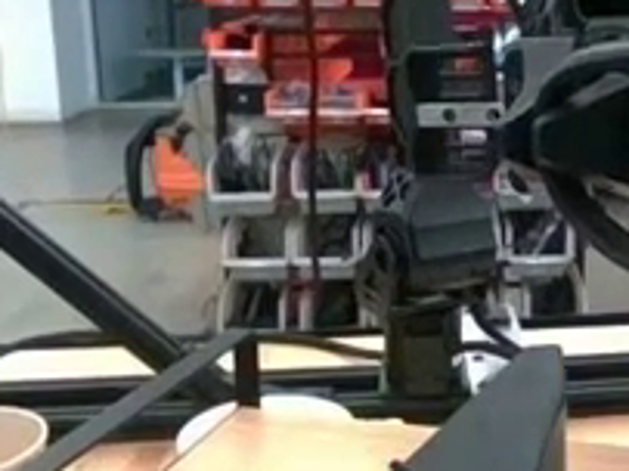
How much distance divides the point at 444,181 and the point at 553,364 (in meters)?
0.58

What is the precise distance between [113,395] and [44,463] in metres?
0.46

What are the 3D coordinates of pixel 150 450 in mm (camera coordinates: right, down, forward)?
(-104, 144, 716)

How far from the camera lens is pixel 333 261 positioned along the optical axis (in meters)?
2.32

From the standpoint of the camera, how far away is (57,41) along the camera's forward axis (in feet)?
17.85

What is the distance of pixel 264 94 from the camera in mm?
2360

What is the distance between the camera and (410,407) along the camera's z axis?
71.1 centimetres

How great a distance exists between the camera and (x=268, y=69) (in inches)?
91.68

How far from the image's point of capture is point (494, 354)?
2.474 ft

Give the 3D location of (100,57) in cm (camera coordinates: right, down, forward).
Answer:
(-105.5, -92.0, 550.1)

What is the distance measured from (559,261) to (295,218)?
1.974ft

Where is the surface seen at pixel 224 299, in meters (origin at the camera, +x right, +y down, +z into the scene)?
(-0.193, 0.147, 2.439)

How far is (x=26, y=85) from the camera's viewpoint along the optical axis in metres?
5.49

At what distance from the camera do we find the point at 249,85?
237.0 centimetres

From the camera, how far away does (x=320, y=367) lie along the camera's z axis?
2.559ft

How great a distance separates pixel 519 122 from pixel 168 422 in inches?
18.37
